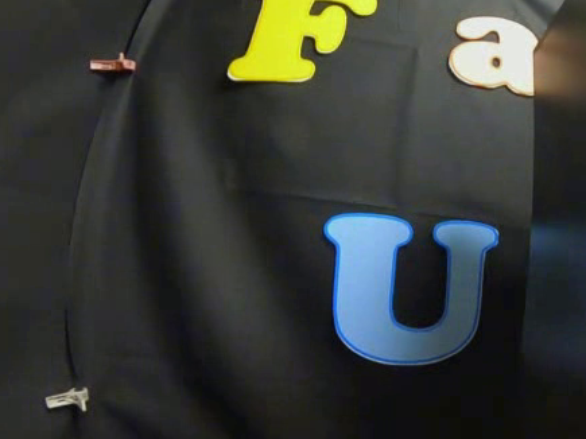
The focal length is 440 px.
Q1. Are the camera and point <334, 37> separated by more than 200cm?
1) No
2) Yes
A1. 1) No

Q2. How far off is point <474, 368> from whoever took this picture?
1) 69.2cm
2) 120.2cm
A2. 1) 69.2cm

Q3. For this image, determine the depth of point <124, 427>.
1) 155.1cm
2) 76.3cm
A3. 2) 76.3cm

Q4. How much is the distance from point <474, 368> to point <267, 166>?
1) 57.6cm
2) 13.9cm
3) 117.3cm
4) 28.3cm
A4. 1) 57.6cm

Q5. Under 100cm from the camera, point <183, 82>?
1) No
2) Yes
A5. 2) Yes

